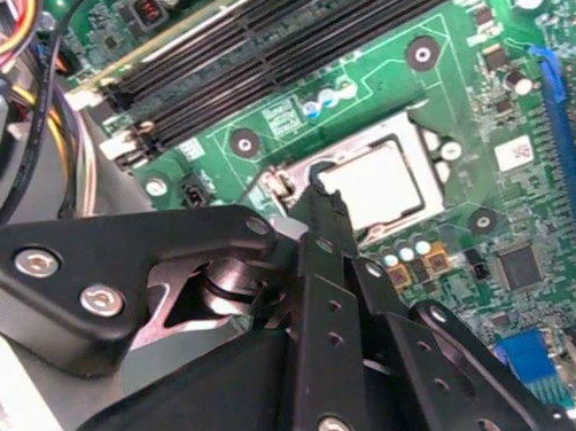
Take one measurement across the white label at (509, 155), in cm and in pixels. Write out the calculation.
Real size: about 1.4 cm
Edge pixels: (497, 160), (531, 147)
Apparent size = sqrt((531 - 497)^2 + (160 - 147)^2) = 36 px
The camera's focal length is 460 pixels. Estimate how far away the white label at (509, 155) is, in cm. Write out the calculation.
Distance from the camera = focal length * real size / apparent size = 460 * 1.4 / 36 = 17.9 cm
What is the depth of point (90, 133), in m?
0.194
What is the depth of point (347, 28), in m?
0.159
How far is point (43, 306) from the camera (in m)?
0.067
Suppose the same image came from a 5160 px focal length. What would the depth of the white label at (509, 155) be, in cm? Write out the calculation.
Distance from the camera = focal length * real size / apparent size = 5160 * 1.4 / 36 = 200.7 cm
